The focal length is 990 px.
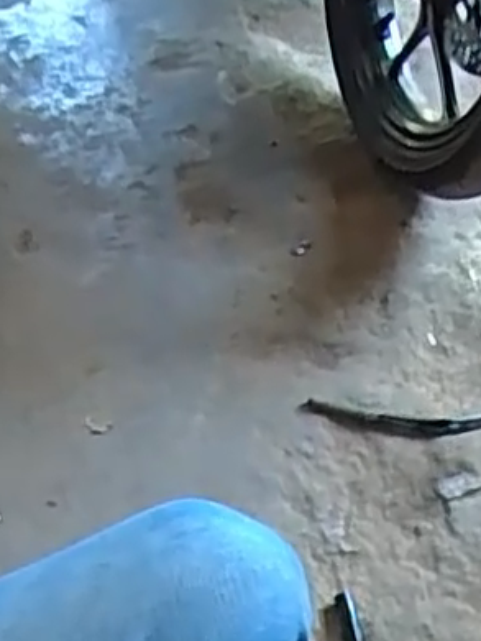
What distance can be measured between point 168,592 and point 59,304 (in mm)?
669

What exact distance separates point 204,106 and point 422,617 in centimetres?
71.1

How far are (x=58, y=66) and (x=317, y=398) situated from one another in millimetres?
626

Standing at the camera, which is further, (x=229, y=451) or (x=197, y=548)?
(x=229, y=451)

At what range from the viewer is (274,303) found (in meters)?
1.074

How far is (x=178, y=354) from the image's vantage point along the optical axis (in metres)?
1.003

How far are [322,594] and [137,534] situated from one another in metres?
0.428

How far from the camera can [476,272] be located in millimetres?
1138

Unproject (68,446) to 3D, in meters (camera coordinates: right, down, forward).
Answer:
(-0.163, 0.118, 0.923)

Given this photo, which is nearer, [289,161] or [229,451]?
[229,451]

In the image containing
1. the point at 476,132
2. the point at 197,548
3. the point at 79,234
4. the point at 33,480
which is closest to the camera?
the point at 197,548

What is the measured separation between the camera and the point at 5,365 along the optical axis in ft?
3.319

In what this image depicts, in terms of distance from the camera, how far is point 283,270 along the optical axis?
111.0 centimetres

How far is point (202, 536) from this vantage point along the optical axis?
17.41 inches

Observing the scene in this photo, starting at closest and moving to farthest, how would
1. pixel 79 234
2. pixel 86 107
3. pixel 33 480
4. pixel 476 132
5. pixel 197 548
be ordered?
1. pixel 197 548
2. pixel 33 480
3. pixel 476 132
4. pixel 79 234
5. pixel 86 107

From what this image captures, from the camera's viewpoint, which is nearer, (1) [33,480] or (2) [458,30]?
(1) [33,480]

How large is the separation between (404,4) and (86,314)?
698 mm

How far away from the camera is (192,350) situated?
39.82 inches

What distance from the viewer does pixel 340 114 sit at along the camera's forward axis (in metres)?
1.320

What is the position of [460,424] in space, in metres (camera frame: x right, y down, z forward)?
(0.212, 0.103, 0.982)

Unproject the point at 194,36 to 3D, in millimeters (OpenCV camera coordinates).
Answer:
(-64, -373, 1385)

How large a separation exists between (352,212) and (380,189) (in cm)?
4.2

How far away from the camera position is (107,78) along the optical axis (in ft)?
4.285
